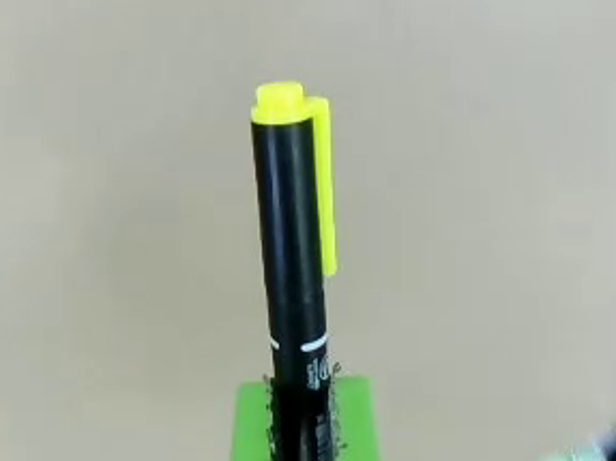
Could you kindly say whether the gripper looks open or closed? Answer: It seems closed around an object
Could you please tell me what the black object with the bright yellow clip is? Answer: It looks like a pen or marker with a cap.
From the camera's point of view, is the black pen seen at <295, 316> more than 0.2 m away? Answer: No
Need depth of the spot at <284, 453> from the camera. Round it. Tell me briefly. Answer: 0.14 m, roughly.
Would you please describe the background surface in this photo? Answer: A plain, beige-grey surface
